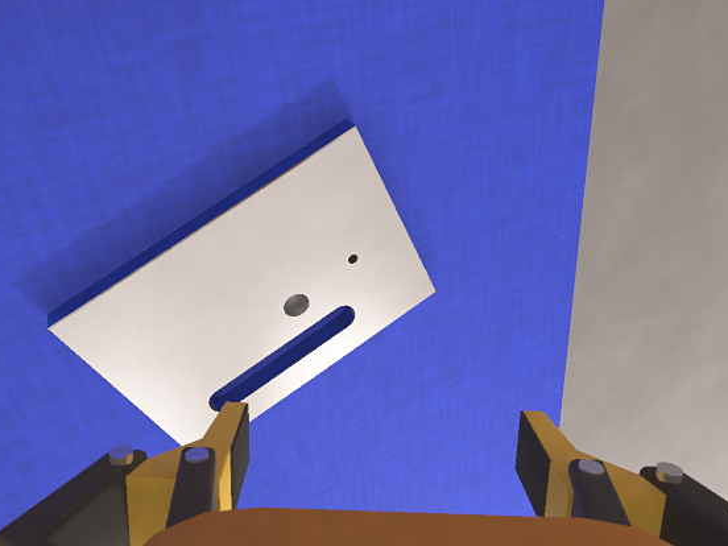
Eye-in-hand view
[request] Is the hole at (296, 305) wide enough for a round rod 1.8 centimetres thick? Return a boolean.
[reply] false
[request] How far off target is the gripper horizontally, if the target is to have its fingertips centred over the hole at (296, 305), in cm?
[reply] 3.0
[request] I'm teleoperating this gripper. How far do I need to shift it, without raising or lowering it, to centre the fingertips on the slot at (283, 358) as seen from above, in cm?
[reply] 5.4
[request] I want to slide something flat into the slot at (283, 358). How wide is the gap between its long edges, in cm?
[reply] 1.3
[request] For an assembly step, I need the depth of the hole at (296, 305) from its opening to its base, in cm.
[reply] 0.6
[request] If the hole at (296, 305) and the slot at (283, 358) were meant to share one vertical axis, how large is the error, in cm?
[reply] 2.7
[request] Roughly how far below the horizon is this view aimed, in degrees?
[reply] 49
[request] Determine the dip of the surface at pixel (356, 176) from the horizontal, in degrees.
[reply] 0
